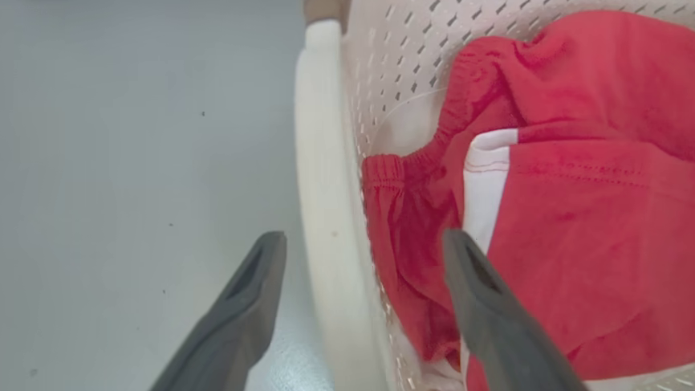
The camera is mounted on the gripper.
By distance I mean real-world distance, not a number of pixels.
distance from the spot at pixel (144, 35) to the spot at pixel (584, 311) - 0.280m
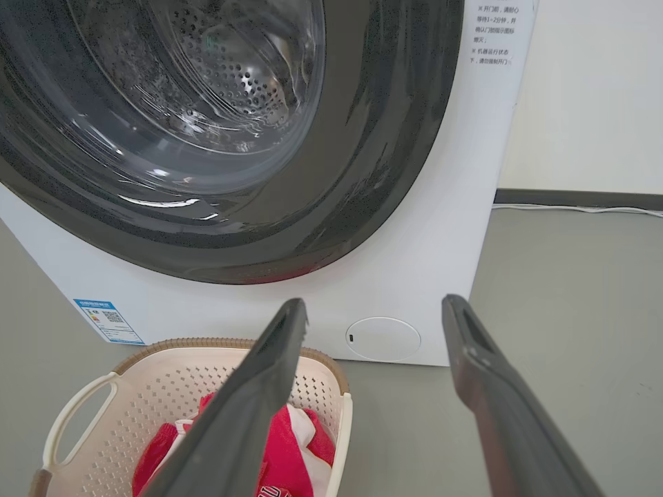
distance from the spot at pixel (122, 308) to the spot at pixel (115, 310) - 0.013m
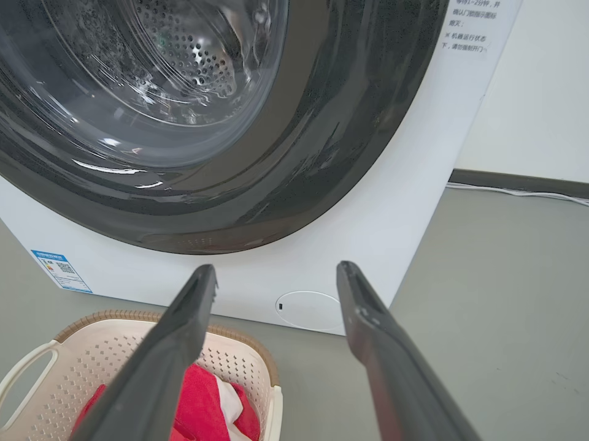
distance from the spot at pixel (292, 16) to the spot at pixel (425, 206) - 0.238m
